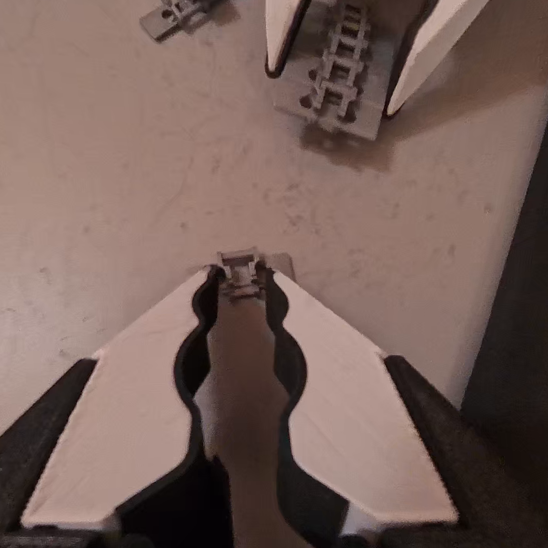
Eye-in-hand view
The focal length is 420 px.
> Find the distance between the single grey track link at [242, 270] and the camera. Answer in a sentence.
The distance between the lens and the single grey track link at [242, 270] is 158 mm.
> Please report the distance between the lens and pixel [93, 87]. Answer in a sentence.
In this image, the depth of pixel [93, 87] is roughly 175 mm.
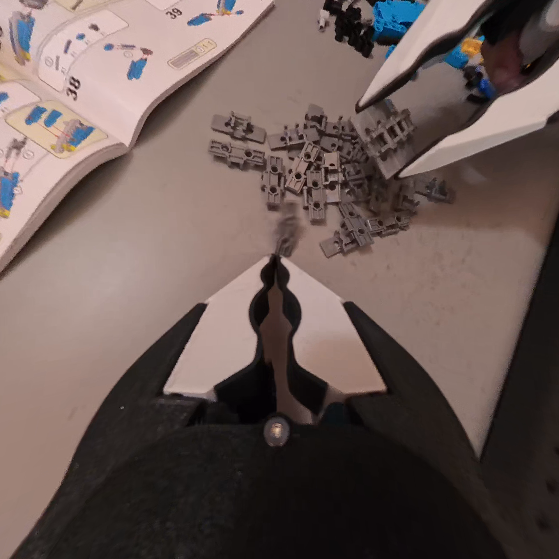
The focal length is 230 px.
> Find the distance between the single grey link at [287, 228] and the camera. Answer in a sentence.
The distance between the lens and the single grey link at [287, 228] is 168 mm.
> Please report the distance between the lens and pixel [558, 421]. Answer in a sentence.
In this image, the depth of pixel [558, 421] is roughly 155 mm.
